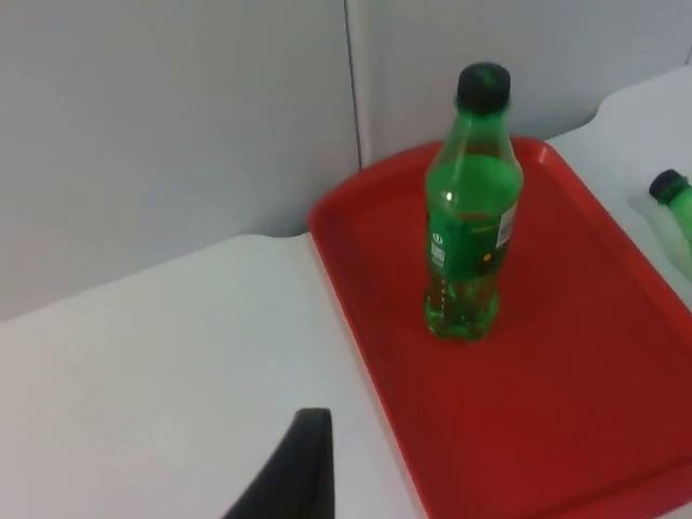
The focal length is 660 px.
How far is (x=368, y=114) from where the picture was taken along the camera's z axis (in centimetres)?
58.9

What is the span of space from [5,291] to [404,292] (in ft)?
1.106

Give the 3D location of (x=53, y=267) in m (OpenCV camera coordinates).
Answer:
(-0.251, -0.003, 0.565)

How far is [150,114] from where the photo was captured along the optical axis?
496 millimetres

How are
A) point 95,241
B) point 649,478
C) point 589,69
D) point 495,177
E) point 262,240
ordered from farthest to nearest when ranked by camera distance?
point 589,69 > point 262,240 > point 95,241 > point 649,478 > point 495,177

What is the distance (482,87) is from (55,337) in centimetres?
41.8

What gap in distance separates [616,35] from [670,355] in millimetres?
324

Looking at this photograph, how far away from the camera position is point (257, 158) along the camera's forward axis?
1.875ft

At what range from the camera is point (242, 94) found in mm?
518

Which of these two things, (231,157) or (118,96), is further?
(231,157)

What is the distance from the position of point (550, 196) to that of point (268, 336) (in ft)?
0.983

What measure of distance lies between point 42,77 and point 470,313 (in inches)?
13.57

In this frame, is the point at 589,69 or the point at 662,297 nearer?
the point at 662,297

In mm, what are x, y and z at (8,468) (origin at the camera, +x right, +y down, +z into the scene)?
(-256, 148, 501)

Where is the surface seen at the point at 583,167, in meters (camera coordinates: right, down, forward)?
(0.232, -0.104, 0.663)

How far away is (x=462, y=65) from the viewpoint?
59.5 centimetres

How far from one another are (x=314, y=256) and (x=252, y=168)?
0.323 feet

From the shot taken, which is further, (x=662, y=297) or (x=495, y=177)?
(x=662, y=297)

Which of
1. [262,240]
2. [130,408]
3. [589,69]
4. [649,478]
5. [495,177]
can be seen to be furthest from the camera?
[589,69]

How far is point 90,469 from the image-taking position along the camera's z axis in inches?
19.56

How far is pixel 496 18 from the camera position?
1.878 ft

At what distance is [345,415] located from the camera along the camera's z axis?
0.510 metres

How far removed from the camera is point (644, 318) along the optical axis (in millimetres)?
543
